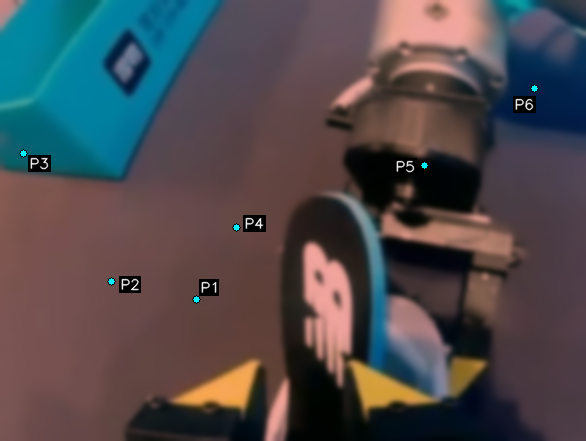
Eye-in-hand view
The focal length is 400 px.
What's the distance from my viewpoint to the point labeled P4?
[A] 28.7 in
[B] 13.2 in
B
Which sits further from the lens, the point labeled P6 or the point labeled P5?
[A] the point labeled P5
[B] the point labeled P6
B
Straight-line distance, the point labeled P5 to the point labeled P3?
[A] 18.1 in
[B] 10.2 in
A
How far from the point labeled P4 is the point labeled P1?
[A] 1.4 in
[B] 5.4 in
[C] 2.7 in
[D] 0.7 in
C
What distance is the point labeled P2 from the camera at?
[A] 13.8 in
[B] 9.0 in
A
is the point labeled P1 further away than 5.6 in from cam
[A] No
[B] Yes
B
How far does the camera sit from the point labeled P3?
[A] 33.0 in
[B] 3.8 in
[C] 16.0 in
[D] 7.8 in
C
